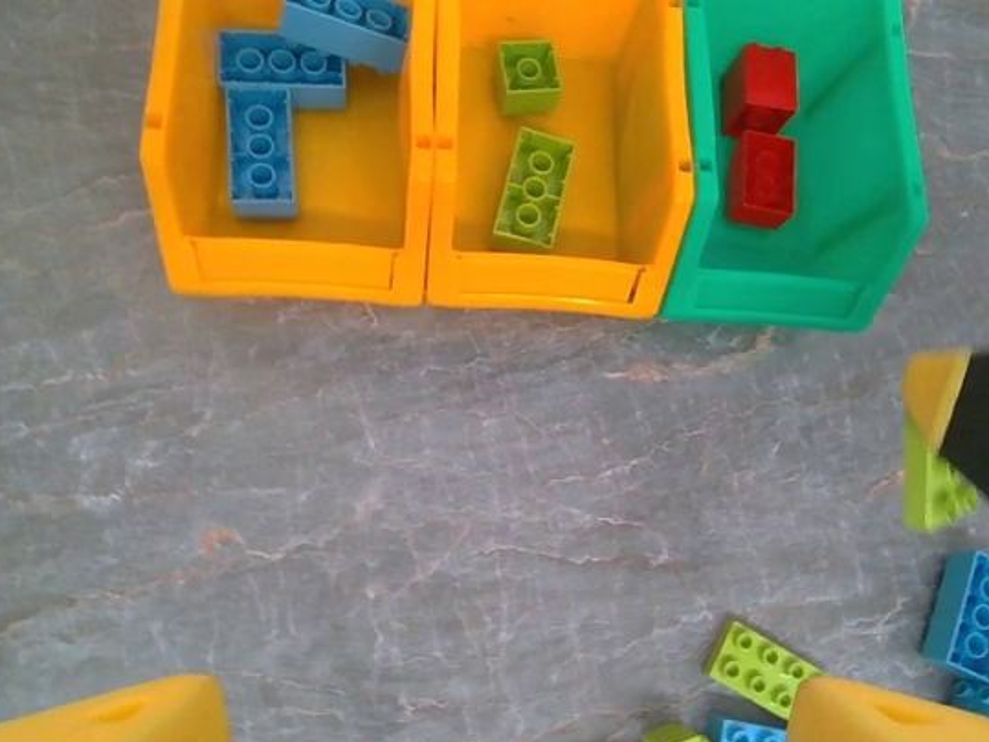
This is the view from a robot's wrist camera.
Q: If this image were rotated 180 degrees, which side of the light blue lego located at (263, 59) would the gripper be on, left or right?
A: left
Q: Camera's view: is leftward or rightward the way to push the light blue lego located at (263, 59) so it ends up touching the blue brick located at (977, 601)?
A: rightward
